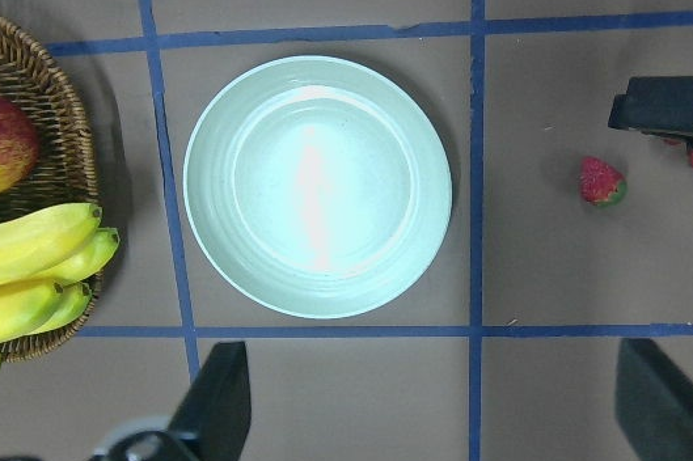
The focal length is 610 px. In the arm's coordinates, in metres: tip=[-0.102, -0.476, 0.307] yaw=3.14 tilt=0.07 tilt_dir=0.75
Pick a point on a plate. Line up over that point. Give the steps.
Plate: at (317, 186)
Spot straight below the gripper: (434, 155)
Error right in the picture ≈ -0.088 m
Error up in the picture ≈ -0.025 m
Picture right, in the arm's axes = (cos(yaw), sin(yaw)) = (cos(3.14), sin(3.14)) = (-1.000, 0.002)
Picture up, in the arm's axes = (-sin(yaw), cos(yaw)) = (-0.002, -1.000)
Move = error right · picture right + error up · picture up = -0.088 · (-1.000, 0.002) + (-0.025) · (-0.002, -1.000) = (0.088, 0.025) m
Goal = tip + move = (-0.102, -0.476) + (0.088, 0.025) = (-0.014, -0.451) m
Distance to move = √(0.088² + 0.025²) = 0.091 m
Already lined up (within 0.02 m)? 0.091 ≥ 0.02, so no
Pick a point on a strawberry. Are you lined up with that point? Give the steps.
Strawberry: at (603, 182)
Spot straight below the gripper: (434, 155)
Error right in the picture ≈ 0.117 m
Error up in the picture ≈ -0.019 m
Picture right, in the arm's axes = (cos(yaw), sin(yaw)) = (cos(3.14), sin(3.14)) = (-1.000, 0.002)
Picture up, in the arm's axes = (-sin(yaw), cos(yaw)) = (-0.002, -1.000)
Move = error right · picture right + error up · picture up = 0.117 · (-1.000, 0.002) + (-0.019) · (-0.002, -1.000) = (-0.117, 0.019) m
Goal = tip + move = (-0.102, -0.476) + (-0.117, 0.019) = (-0.219, -0.457) m
Distance to move = √((-0.117)² + 0.019²) = 0.119 m
Lined up (within 0.02 m)? 0.119 ≥ 0.02, so no
